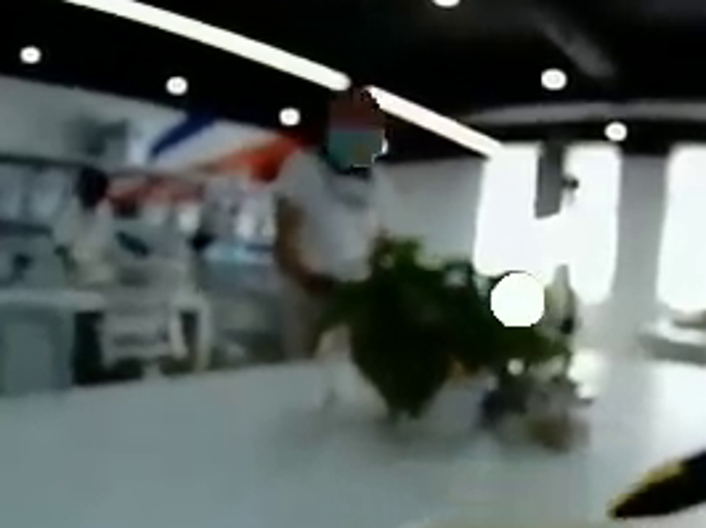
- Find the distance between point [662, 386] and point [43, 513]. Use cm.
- The distance is about 139.8 centimeters.
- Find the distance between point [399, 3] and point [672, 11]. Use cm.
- The distance is about 179.7 centimeters.
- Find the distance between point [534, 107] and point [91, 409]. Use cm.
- The distance is about 479.1 centimeters.
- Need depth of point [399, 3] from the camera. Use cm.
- 360.1 centimeters.
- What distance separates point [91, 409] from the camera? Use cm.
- It's about 87.9 centimeters away.
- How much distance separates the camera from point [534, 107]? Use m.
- Approximately 4.862 meters.
